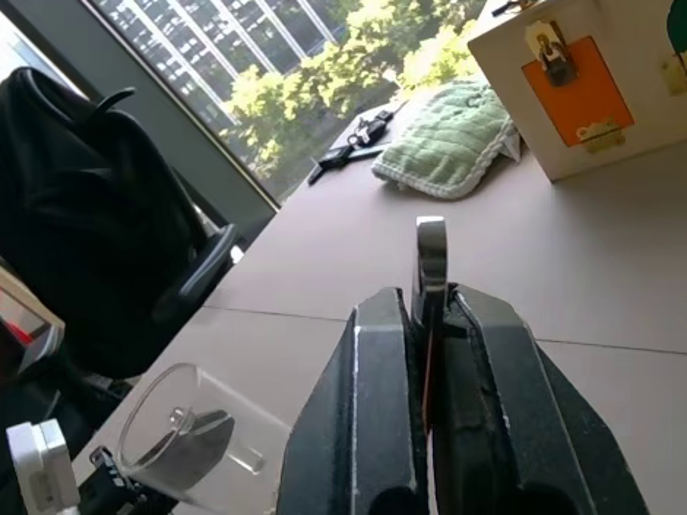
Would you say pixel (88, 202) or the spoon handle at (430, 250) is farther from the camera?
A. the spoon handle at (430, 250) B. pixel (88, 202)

B

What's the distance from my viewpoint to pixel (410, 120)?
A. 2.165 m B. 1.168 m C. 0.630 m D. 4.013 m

C

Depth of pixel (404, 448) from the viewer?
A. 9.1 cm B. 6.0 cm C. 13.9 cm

B

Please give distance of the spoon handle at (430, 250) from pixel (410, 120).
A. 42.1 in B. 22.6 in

B

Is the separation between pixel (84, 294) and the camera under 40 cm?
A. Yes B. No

B

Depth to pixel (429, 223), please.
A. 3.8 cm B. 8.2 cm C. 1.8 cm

B

